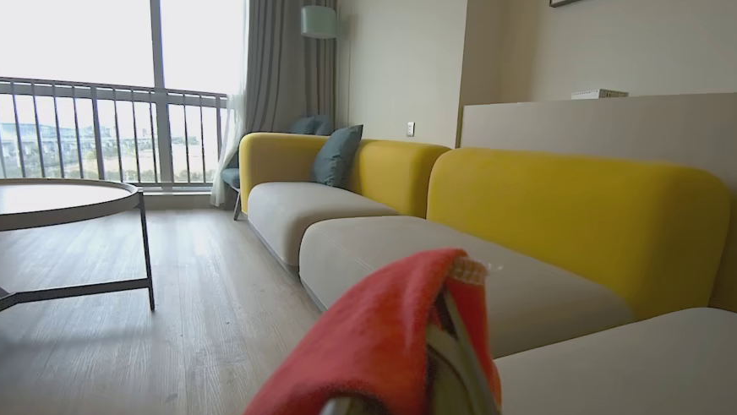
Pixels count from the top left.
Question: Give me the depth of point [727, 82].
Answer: 3.8 feet, roughly.

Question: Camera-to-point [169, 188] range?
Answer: The depth is 11.1 feet.

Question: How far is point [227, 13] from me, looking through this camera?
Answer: That's 10.9 feet.

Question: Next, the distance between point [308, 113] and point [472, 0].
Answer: Around 6.1 feet, point to point.

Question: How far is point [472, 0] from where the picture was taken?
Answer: Roughly 6.5 feet.

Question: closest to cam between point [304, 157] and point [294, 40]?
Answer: point [304, 157]

